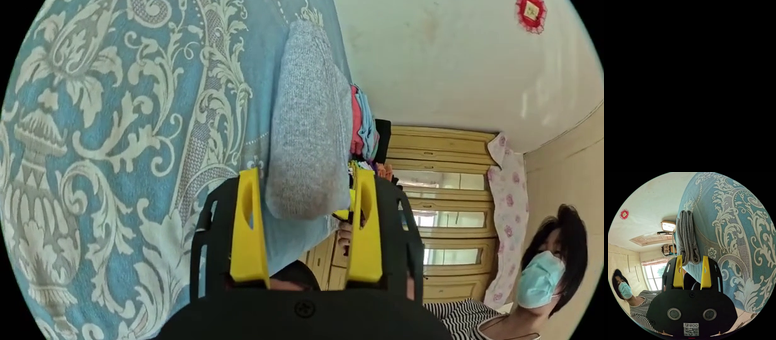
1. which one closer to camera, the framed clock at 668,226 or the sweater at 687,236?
the sweater
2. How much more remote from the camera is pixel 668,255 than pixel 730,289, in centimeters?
247.3 centimetres
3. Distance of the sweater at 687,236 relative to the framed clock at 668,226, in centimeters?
107.7 centimetres
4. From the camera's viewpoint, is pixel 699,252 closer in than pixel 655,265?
yes
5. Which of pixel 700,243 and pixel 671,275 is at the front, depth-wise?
pixel 671,275
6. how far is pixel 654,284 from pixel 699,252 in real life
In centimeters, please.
456.9 centimetres
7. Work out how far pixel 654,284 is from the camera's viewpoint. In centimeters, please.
279.1 centimetres
